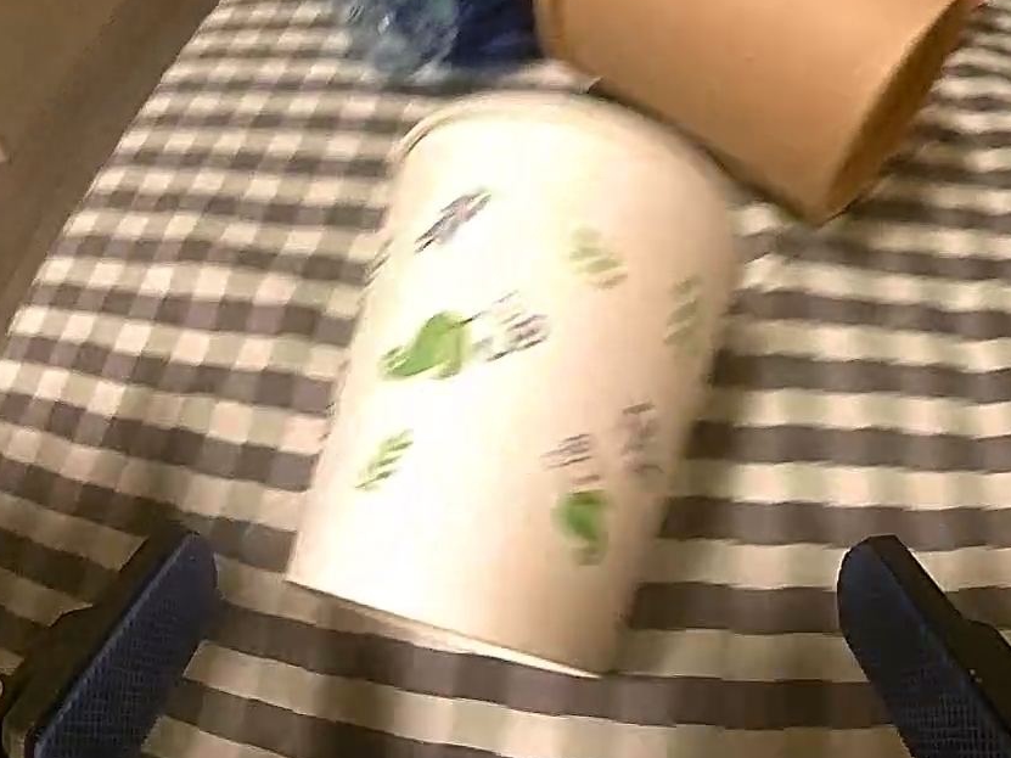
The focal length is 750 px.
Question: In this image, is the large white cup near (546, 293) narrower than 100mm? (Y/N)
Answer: Y.

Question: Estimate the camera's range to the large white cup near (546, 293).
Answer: 107mm.

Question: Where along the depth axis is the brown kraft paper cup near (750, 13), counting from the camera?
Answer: 152mm.

